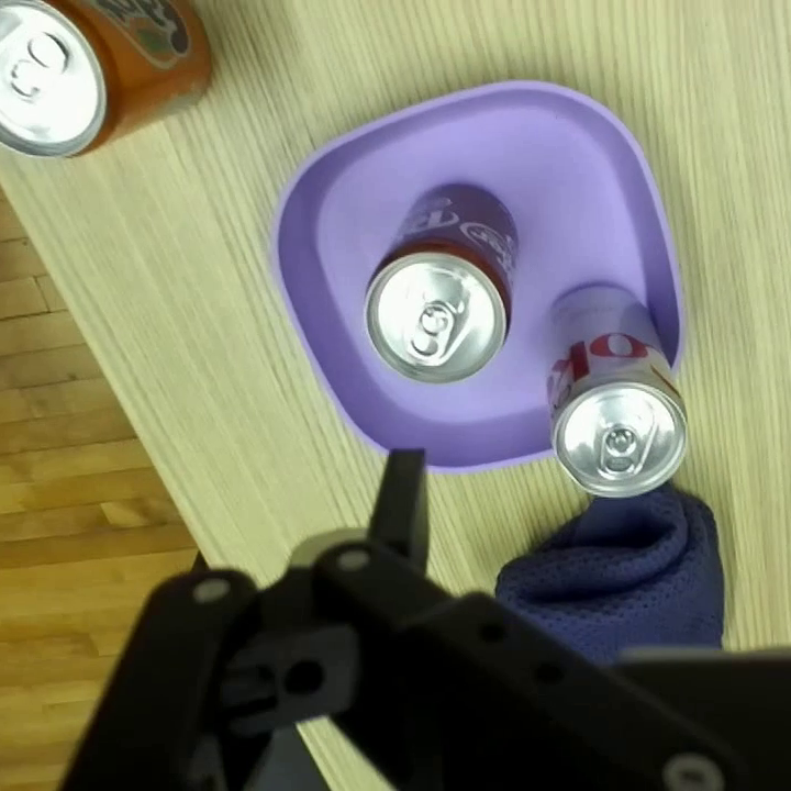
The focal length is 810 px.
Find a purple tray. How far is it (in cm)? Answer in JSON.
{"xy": [522, 138], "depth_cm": 37.2}
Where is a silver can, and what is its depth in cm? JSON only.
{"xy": [614, 397], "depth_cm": 31.6}
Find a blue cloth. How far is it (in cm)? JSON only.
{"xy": [620, 583], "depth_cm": 44.0}
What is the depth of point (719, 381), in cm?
42.4
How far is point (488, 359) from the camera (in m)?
0.310
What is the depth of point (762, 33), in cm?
34.7
